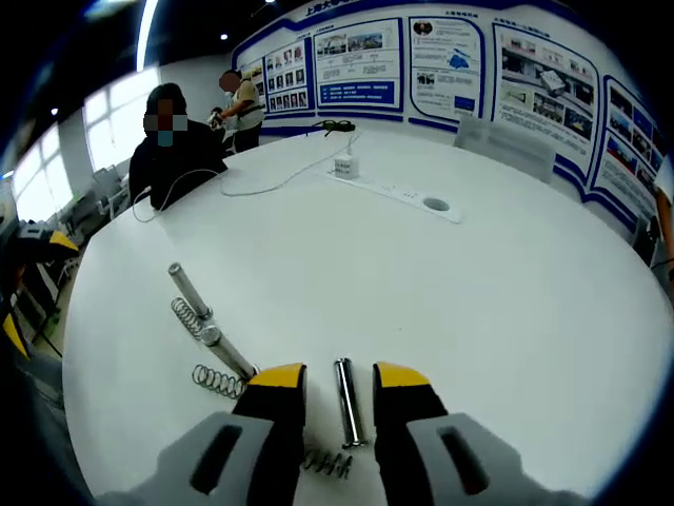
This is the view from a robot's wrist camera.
how much farther the spot at pixel (278, 83) is than the spot at pixel (506, 382) = 232 cm
real distance the spot at pixel (378, 316) to the spot at pixel (387, 159) = 44 cm
estimated depth of the spot at pixel (387, 159) = 48 cm
the spot at pixel (370, 289) distance from the spot at pixel (233, 125) = 241 cm
depth to the spot at pixel (301, 152) = 56 cm
the spot at pixel (233, 125) camera distance = 178 cm
line length the spot at pixel (506, 382) to the spot at pixel (278, 83) = 374 cm
